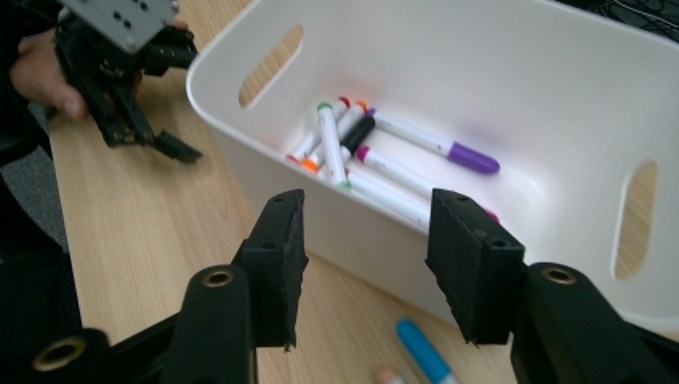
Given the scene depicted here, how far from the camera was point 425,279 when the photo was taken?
0.193 meters

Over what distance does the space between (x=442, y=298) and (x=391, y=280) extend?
36 mm

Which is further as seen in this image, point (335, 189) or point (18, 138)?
point (18, 138)

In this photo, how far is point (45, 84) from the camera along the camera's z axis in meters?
0.273

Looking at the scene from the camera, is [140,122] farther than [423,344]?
Yes

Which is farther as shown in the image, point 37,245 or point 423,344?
point 37,245

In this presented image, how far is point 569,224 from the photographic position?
0.273 metres

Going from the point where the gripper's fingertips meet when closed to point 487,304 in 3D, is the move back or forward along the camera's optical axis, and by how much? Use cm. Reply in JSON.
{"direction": "back", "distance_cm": 3.6}

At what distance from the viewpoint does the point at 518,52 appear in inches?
9.81

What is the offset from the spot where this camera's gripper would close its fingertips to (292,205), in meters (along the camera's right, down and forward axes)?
(-0.021, -0.003, -0.018)

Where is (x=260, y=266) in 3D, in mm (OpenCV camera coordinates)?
(-17, 16, 74)

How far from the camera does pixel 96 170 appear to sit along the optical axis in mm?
320

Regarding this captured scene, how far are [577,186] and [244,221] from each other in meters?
0.278

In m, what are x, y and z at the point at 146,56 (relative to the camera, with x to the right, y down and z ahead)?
(-0.165, -0.117, 0.298)

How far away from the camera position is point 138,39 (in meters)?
0.238

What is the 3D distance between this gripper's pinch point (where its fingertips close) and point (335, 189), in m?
0.042

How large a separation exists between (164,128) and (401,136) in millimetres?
237

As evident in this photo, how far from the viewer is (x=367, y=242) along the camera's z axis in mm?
191

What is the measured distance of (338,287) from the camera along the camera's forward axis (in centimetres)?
27.8

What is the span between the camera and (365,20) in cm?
28.6

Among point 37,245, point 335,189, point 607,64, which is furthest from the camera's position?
point 37,245

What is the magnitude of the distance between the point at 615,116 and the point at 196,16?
1.452 feet

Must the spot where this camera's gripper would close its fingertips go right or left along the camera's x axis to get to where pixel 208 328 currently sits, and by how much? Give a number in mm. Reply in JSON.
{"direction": "left", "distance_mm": 30}

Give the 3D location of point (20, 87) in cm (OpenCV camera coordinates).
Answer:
(-26.8, -8.8, 29.1)

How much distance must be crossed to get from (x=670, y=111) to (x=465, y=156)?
0.463 ft

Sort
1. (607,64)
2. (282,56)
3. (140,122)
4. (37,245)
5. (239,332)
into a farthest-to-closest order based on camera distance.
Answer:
(37,245) > (282,56) > (140,122) > (607,64) > (239,332)

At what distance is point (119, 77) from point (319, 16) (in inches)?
6.52
